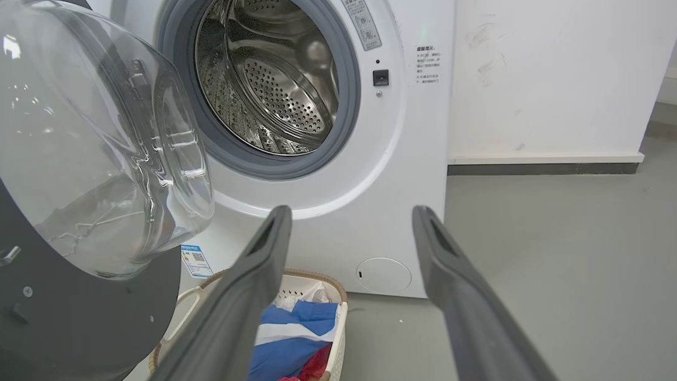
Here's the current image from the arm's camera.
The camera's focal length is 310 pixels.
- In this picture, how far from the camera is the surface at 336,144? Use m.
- Around 0.512m.
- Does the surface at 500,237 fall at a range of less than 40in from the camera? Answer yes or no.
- yes
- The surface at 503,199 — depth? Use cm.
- It's about 95.3cm away.
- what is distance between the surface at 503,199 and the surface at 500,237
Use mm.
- Approximately 192mm.
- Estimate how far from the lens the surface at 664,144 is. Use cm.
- Close to 110.7cm.
